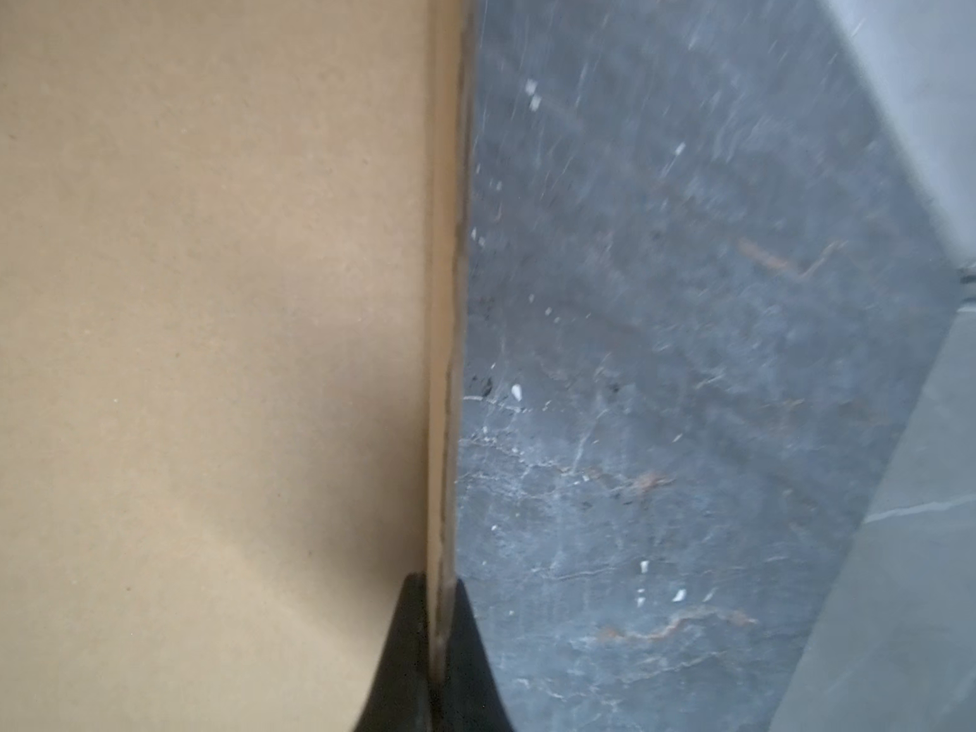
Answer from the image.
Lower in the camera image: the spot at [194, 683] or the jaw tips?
The spot at [194, 683]
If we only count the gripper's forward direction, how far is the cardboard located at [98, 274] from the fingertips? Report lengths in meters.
0.04 m
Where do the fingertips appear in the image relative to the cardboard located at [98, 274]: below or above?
Below
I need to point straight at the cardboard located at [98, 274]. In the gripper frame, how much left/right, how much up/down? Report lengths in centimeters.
Left by 9 cm and up by 6 cm
